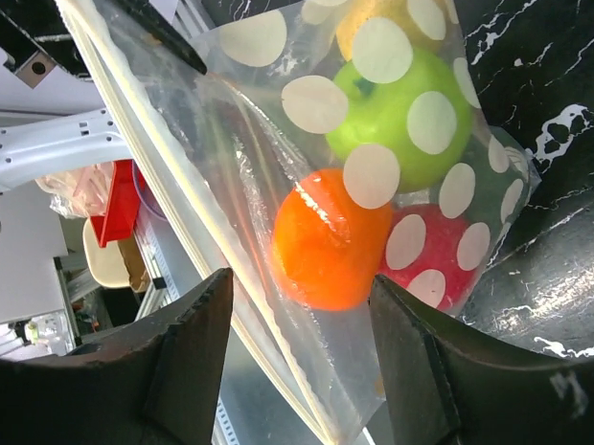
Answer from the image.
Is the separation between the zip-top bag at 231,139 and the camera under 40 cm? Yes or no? yes
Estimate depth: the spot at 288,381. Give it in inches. 7.5 in
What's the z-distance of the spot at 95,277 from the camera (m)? 1.417 m
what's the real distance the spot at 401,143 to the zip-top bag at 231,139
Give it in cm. 7.7 cm
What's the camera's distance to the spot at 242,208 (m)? 0.154 m
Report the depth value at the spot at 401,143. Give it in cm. 17.2 cm
